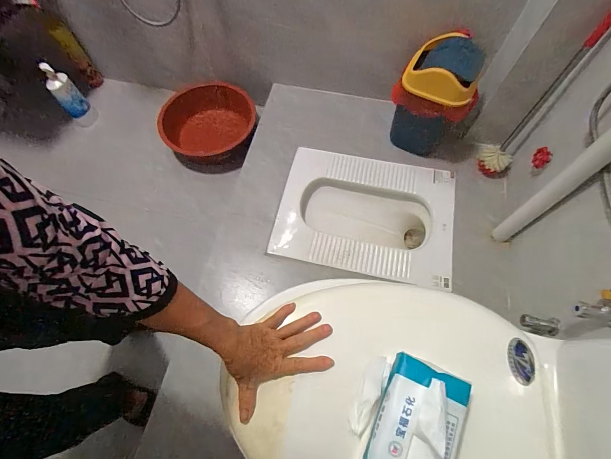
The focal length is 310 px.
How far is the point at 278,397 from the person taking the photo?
0.44 m

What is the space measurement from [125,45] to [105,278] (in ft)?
4.84

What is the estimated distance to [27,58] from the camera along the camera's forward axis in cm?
118.5

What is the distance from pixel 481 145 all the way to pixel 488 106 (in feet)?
0.42

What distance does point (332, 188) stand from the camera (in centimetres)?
116.6

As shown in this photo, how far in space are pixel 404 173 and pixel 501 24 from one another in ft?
1.66

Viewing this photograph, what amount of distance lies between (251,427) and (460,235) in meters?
0.95

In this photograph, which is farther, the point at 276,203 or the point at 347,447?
the point at 276,203

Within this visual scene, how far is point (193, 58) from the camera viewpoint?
1.35m

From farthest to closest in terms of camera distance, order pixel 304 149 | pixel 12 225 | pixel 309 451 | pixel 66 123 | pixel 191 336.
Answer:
pixel 66 123 → pixel 304 149 → pixel 309 451 → pixel 191 336 → pixel 12 225

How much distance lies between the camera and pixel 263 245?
40.68 inches

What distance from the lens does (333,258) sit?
3.307 feet

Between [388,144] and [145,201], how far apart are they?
1005 millimetres

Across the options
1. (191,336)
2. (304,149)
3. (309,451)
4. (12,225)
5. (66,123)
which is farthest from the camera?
(66,123)

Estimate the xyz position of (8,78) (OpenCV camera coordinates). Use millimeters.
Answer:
(-1146, -584, 1195)

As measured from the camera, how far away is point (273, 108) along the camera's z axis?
1.24 m

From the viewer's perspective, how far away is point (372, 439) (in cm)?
36.7

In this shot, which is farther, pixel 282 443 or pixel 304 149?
pixel 304 149

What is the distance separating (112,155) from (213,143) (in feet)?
1.56

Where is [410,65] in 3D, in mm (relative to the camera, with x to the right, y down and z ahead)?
(332, -521, 983)

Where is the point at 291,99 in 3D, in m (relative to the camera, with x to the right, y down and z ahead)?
(-0.056, -0.518, 1.232)

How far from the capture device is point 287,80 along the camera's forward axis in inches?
53.98
